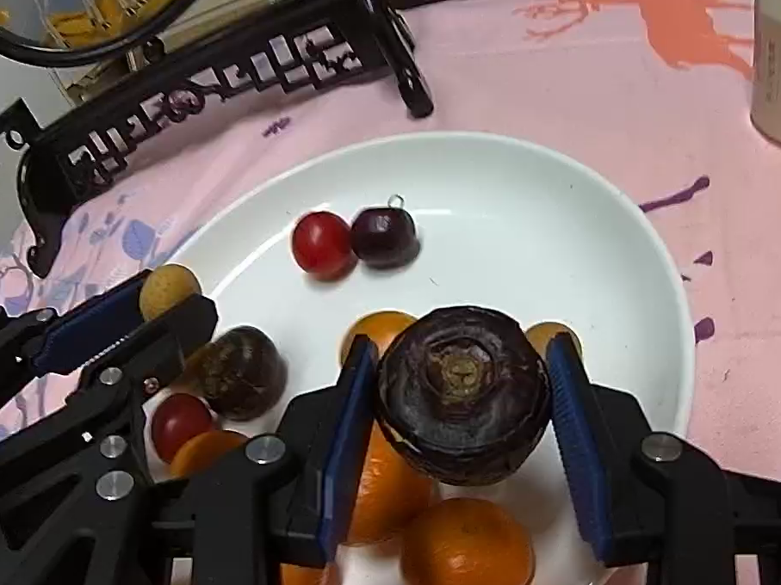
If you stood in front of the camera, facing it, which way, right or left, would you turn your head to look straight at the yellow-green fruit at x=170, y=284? Right
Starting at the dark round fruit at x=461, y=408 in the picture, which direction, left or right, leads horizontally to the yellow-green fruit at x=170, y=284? Left
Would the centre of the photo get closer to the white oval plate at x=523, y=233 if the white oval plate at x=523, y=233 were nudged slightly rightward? No
